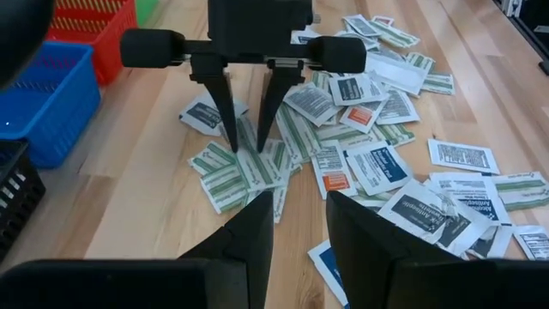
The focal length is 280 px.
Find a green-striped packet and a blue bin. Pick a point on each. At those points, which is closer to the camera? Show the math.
Green-striped packet: at (214, 158), depth ~ 25.6 cm
Blue bin: at (50, 101), depth ~ 21.0 cm
Depths: 21.0 < 25.6
Answer: blue bin
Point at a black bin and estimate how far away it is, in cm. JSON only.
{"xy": [21, 185], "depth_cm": 19.6}
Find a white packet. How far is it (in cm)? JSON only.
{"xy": [382, 171], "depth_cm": 25.6}
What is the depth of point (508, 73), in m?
0.359
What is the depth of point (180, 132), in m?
0.273
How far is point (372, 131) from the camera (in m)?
0.285
